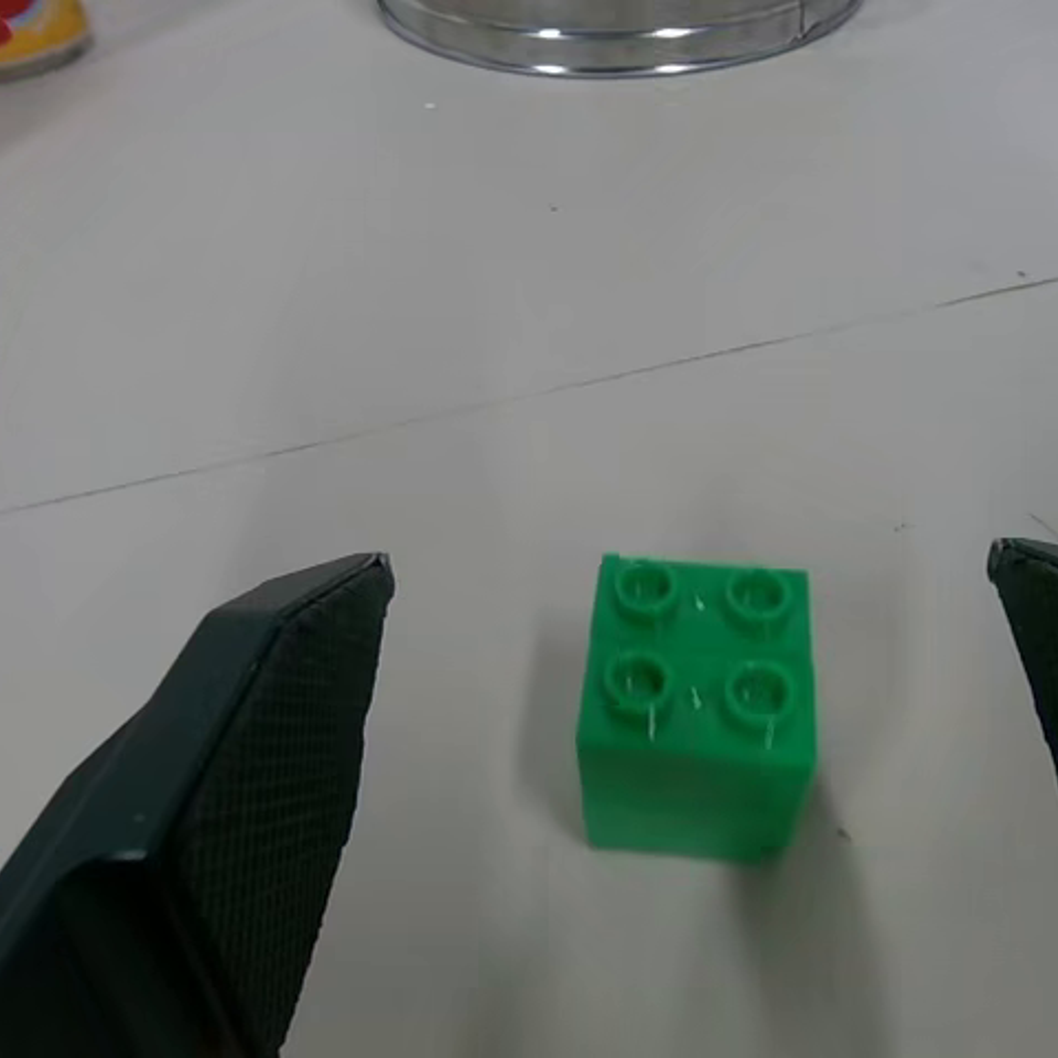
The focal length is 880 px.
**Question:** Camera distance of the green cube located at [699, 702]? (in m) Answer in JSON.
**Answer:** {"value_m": 0.122}

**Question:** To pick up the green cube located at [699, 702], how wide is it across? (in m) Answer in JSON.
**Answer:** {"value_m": 0.032}

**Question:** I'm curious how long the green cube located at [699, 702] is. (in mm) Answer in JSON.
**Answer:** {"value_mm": 49}

